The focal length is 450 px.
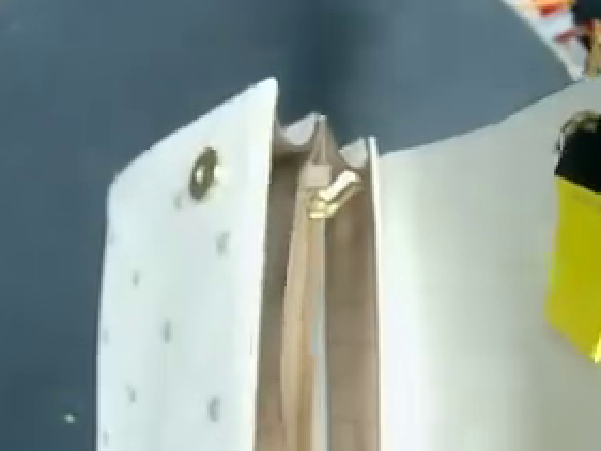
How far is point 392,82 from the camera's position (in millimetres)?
389

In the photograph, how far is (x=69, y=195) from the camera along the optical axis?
23.6 cm

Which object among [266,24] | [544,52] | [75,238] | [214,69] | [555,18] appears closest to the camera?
[75,238]

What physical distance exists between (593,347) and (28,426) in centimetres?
25.1

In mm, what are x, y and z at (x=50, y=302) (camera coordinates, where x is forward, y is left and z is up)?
(216, 136, -32)

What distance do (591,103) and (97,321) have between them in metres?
0.241

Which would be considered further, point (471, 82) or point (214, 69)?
point (471, 82)

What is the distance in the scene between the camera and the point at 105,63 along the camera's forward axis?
0.266m

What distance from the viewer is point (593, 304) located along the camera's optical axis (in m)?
0.097

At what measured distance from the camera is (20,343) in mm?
202

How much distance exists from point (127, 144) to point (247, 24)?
0.137 m

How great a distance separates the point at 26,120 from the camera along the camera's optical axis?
9.17 inches

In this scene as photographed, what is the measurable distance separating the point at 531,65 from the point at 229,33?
0.445 metres

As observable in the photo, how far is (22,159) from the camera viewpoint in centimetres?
22.7

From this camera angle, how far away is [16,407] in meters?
0.191

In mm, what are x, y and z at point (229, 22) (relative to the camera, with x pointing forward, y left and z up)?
(320, 58, 157)

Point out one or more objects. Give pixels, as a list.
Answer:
- studs (202, 176)

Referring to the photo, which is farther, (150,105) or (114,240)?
(150,105)
